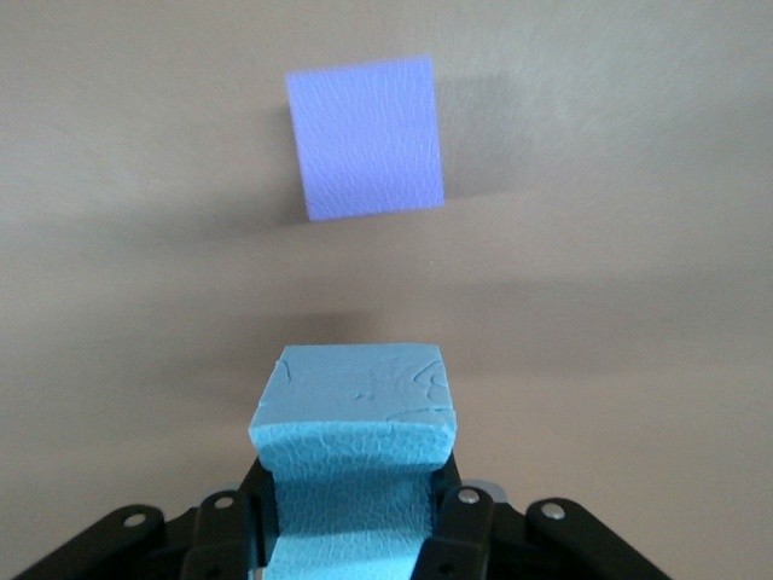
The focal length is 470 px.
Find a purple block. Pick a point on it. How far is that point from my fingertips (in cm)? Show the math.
Where the fingertips would meet: at (358, 462), depth ≈ 16.4 cm
Purple block: at (364, 137), depth ≈ 18.1 cm
Ahead = object depth − fingertip depth = 18.1 − 16.4 = 1.7 cm
Right of the fingertips ≈ 0.1 cm
Down from the fingertips ≈ -12.0 cm
Straight-line distance = √(ahead² + right² + down²) = √(1.7² + 0.1² + (-12.0)²) = 12.1 cm
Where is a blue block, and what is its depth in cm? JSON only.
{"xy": [353, 423], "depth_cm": 12.3}
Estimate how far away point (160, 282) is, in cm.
26.5
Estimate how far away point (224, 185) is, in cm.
24.9
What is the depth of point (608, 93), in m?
0.23
